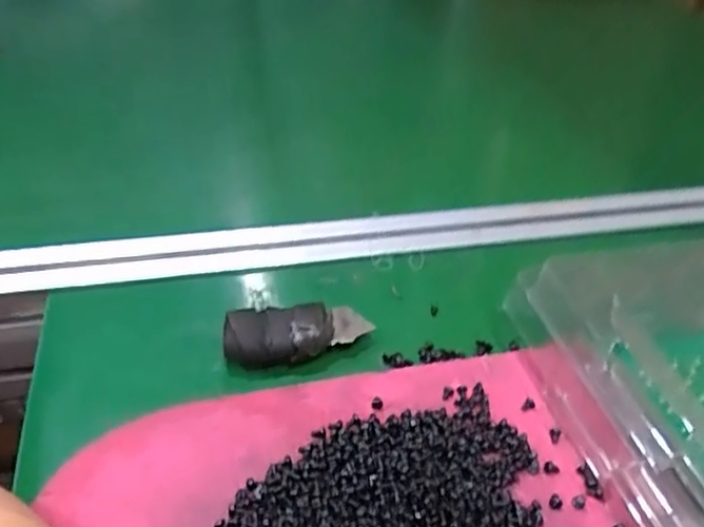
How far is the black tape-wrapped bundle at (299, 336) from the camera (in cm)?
34.5
